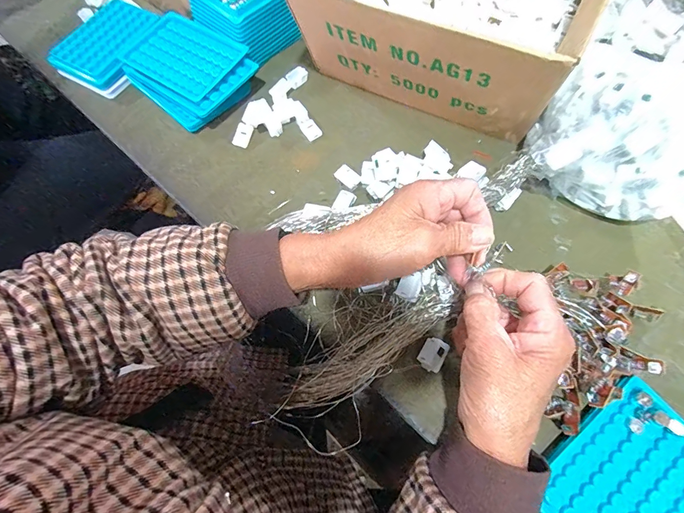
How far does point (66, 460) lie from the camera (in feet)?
0.599

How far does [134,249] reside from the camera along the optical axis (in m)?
0.256

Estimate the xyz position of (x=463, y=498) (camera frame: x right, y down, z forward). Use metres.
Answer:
(0.078, 0.155, 0.231)

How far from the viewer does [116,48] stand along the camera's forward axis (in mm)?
450

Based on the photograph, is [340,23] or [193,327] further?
[340,23]

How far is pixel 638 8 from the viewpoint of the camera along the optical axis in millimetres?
429

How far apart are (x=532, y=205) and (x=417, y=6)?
276 mm

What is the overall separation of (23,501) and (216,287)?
0.136 meters

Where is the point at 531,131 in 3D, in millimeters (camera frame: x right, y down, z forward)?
(199, -131, 378)

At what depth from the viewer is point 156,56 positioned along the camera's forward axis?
17.09 inches

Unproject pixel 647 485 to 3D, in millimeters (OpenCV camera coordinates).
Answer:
(225, 168, 265)

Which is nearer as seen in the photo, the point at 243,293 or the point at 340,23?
the point at 243,293

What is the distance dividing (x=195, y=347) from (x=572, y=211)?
0.386 m

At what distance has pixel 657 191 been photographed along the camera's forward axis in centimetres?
32.0

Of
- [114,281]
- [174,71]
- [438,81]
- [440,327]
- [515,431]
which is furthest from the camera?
[174,71]

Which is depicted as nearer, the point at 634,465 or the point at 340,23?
the point at 634,465

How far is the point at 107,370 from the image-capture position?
276mm

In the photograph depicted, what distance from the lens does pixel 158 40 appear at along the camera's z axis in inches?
17.41

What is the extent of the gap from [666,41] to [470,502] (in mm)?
568

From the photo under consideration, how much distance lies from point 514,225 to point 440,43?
0.609ft

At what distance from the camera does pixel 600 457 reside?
0.273 metres

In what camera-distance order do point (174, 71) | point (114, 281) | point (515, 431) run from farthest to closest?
1. point (174, 71)
2. point (114, 281)
3. point (515, 431)

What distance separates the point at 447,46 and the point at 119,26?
0.425m
